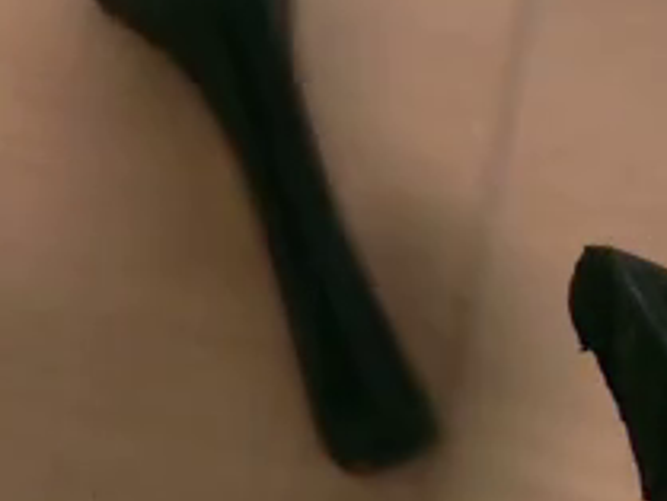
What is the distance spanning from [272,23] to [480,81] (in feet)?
0.227

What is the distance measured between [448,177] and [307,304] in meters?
0.065

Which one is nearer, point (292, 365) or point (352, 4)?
point (292, 365)

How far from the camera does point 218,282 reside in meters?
0.253

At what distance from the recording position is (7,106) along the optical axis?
0.862 feet

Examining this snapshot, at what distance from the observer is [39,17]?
27.7 centimetres

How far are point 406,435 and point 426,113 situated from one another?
9.9cm

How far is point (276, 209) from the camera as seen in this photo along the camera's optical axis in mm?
249

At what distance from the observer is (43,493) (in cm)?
21.8

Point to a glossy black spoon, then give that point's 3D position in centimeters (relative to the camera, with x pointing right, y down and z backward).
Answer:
[260,173], at (-1.8, -1.8, -25.1)

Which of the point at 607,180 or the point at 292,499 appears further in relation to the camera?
the point at 607,180

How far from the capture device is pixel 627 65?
322 mm

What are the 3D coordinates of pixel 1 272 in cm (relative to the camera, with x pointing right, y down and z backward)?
(-7.9, 0.5, -24.1)

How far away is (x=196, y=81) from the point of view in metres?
0.268

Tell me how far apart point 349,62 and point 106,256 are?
9.5 cm

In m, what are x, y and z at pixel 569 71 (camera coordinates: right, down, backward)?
(0.064, -0.050, -0.316)

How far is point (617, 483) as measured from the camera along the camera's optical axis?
24.9 cm
